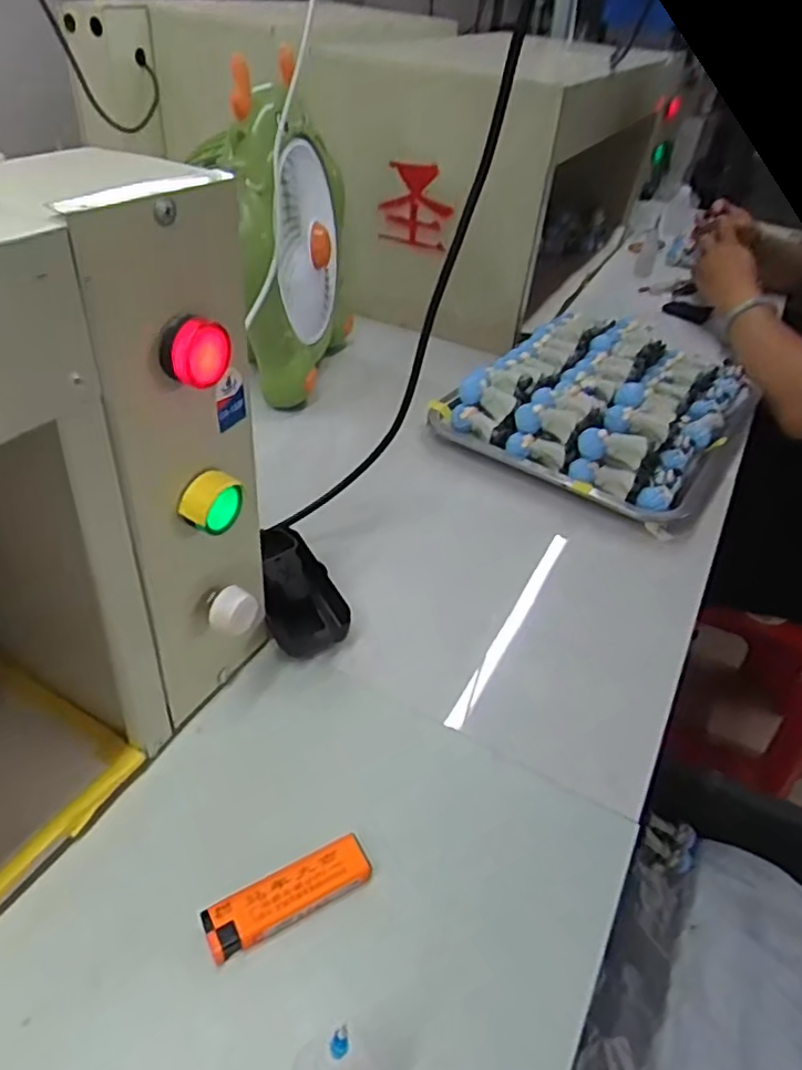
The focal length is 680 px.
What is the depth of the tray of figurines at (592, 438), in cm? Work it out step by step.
Edges: (473, 372), (719, 484)
True size ≈ 27.8 cm
Size in pixels = √((719 - 473)² + (484 - 372)²) = 270 px
Depth = focal length × true size / size in pixels = 680 × 27.8 / 270 = 70.0 cm
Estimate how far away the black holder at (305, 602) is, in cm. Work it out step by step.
Edges: (262, 531), (331, 648)
True size ≈ 9.3 cm
Size in pixels = √((331 - 262)² + (648 - 531)²) = 136 px
Depth = focal length × true size / size in pixels = 680 × 9.3 / 136 = 46.5 cm
